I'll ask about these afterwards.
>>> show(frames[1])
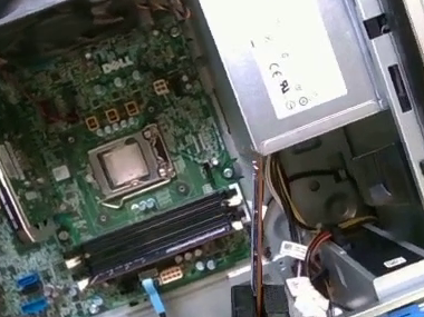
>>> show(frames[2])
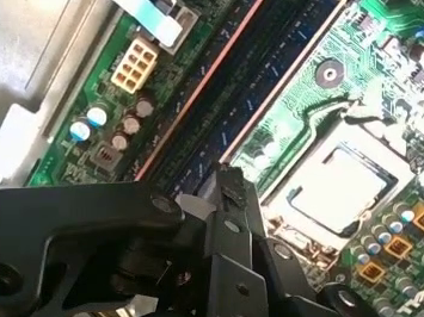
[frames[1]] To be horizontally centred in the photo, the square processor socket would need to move right.
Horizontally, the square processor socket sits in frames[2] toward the right.
